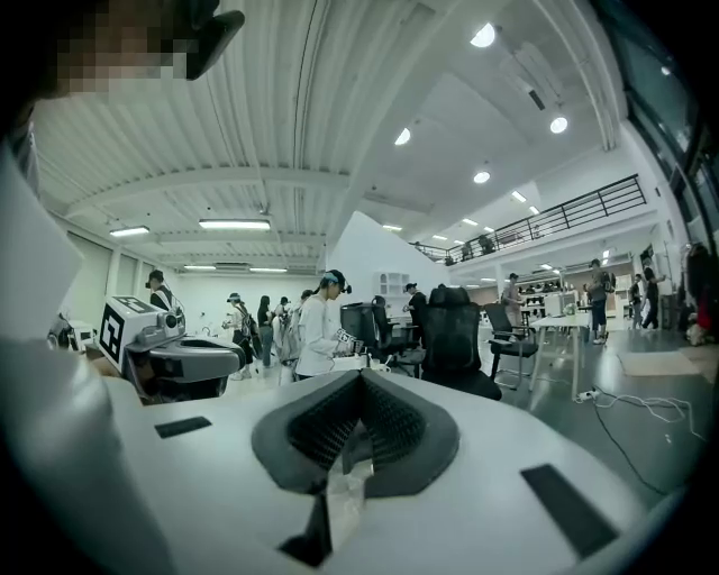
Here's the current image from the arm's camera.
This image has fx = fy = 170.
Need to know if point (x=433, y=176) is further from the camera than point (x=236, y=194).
Yes.
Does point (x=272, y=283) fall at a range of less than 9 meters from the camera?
Yes.
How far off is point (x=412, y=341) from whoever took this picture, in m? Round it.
2.2
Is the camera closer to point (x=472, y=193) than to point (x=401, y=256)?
No.
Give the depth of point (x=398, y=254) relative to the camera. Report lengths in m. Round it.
4.5
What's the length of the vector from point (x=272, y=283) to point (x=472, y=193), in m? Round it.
7.8
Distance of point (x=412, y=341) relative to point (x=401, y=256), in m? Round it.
2.8
